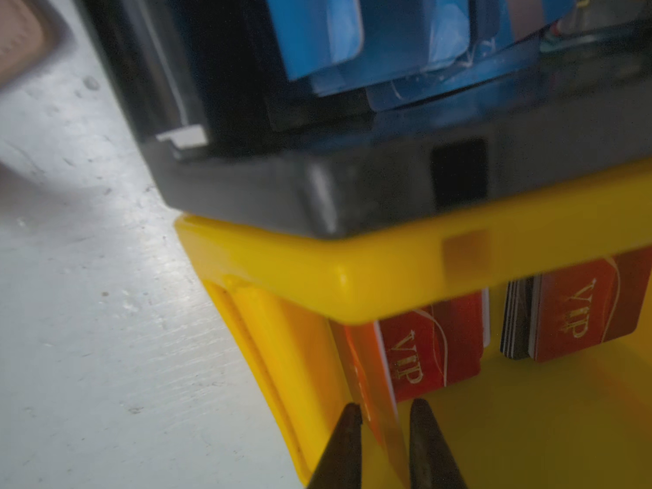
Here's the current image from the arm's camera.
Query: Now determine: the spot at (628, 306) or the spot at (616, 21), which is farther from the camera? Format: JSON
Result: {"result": "spot at (628, 306)"}
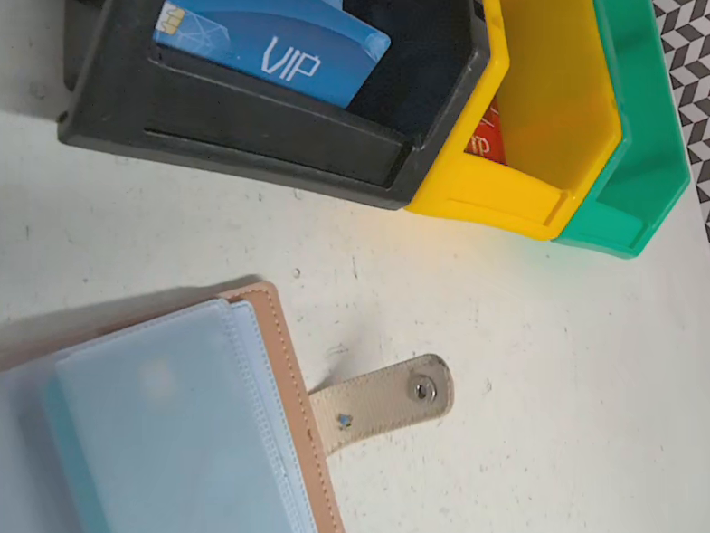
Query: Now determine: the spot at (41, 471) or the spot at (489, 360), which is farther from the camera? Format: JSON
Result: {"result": "spot at (489, 360)"}
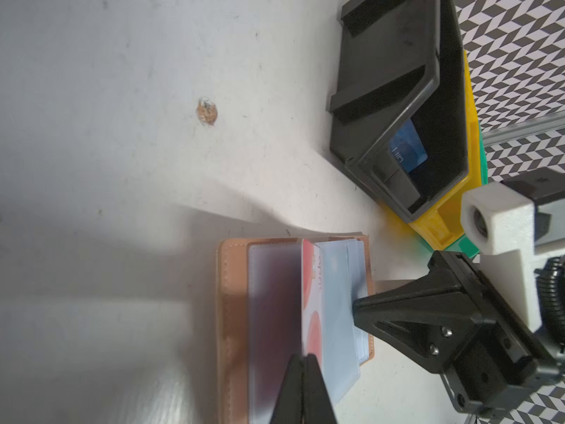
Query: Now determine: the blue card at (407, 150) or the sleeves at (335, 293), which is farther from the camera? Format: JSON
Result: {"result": "blue card"}
